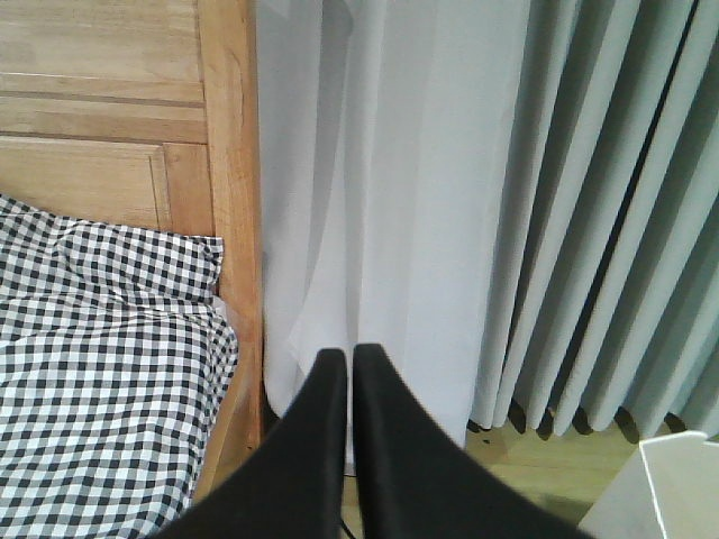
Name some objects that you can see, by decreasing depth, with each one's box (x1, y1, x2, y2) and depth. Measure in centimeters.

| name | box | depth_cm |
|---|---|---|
| gray curtain | [472, 0, 719, 436] | 110.5 |
| white sheer curtain | [257, 0, 719, 444] | 91.7 |
| wooden bed frame | [0, 0, 262, 500] | 78.2 |
| black white checkered bedding | [0, 195, 238, 538] | 69.6 |

